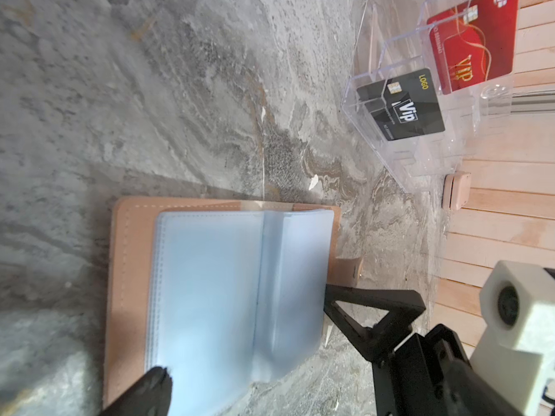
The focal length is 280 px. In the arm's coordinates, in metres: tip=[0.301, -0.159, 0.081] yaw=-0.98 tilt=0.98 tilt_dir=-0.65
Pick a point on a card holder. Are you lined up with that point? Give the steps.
Card holder: at (216, 289)
Spot straight below the gripper: (208, 321)
Error right in the image: about 0.006 m
Error up in the image: about 0.012 m
Image right, in the arm's axes = (cos(yaw), sin(yaw)) = (cos(-0.98), sin(-0.98)) = (0.557, -0.830)
Image up, in the arm's axes = (-sin(yaw), cos(yaw)) = (0.830, 0.557)
Move = error right * image right + error up * image up = 0.006 * (0.557, -0.830) + 0.012 * (0.830, 0.557) = (0.013, 0.002) m
Goal = tip + move = (0.301, -0.159) + (0.013, 0.002) = (0.314, -0.157) m
Length of the move = sqrt(0.013^2 + 0.002^2) = 0.013 m
Lined up (within 0.02 m)? 0.013 < 0.02, so yes
